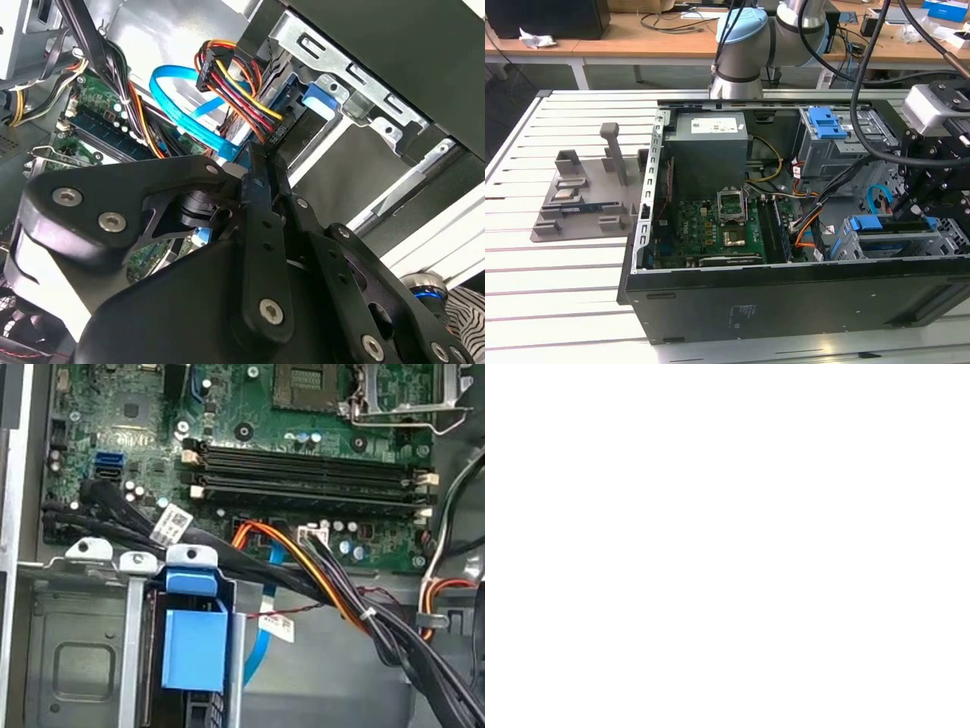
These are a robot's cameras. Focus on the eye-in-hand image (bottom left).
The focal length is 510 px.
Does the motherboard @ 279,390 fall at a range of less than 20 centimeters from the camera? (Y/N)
N
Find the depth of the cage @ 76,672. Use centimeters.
30.2 centimeters
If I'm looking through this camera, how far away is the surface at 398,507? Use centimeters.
31.0 centimeters
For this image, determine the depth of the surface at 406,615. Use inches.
13.5 inches
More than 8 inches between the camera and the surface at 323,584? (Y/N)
Y
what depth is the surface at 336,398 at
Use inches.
13.4 inches
